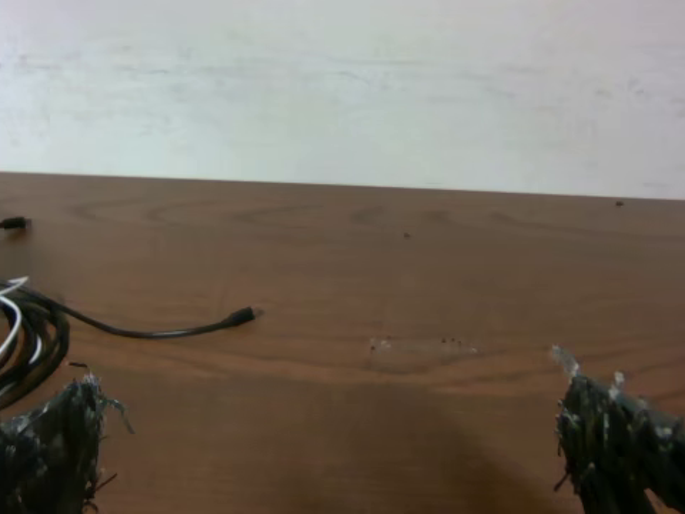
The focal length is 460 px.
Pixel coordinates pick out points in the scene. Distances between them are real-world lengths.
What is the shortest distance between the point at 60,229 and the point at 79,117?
0.173 metres

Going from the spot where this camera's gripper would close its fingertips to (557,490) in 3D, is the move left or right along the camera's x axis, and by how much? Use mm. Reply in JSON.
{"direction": "right", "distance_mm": 122}

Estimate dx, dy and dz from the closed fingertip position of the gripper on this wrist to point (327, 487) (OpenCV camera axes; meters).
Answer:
(-0.003, 0.091, 0.157)

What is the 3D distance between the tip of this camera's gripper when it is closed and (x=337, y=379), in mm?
230

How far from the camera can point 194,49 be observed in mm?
523

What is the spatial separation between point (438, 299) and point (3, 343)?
34.4 cm

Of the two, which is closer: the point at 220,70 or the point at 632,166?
the point at 220,70

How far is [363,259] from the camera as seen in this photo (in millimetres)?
452

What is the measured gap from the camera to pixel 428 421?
293 millimetres

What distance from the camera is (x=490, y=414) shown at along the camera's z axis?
300mm

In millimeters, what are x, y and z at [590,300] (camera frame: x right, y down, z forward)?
(214, 38, 411)

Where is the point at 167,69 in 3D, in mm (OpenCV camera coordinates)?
(-206, -221, 534)

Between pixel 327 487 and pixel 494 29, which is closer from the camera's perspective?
pixel 327 487

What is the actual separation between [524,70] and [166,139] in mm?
435

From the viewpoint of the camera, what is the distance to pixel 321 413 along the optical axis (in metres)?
0.294

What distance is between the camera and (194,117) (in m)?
0.561

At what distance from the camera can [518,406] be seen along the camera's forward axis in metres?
0.307

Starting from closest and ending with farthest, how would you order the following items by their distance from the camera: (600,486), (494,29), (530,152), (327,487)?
(600,486) < (327,487) < (494,29) < (530,152)

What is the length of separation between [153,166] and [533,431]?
0.525 metres

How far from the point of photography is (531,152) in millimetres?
574

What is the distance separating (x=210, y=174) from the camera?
23.49 inches

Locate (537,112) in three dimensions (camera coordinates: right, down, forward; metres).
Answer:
(0.228, -0.170, 0.551)

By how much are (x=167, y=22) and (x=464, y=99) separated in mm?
350

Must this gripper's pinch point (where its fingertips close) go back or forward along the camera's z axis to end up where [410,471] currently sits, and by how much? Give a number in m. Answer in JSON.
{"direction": "forward", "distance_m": 0.168}

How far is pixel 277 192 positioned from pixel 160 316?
0.833 feet

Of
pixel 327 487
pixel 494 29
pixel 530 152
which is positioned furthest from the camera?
pixel 530 152

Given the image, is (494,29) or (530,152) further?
(530,152)
